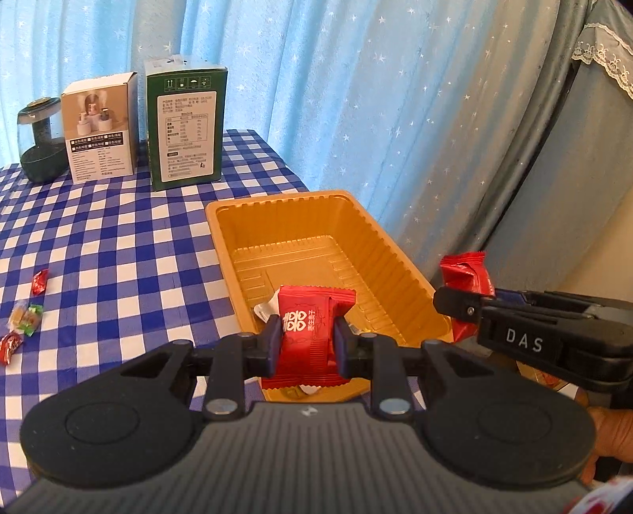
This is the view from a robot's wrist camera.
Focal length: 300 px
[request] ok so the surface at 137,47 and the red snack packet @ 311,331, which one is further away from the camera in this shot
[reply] surface at 137,47
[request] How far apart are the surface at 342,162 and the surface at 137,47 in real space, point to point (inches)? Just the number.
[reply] 26.3
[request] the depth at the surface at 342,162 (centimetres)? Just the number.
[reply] 87.6
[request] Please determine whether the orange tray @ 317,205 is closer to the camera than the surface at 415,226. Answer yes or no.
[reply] yes
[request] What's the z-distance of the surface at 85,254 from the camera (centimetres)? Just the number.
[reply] 31.8
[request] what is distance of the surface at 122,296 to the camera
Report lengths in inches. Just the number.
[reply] 11.6
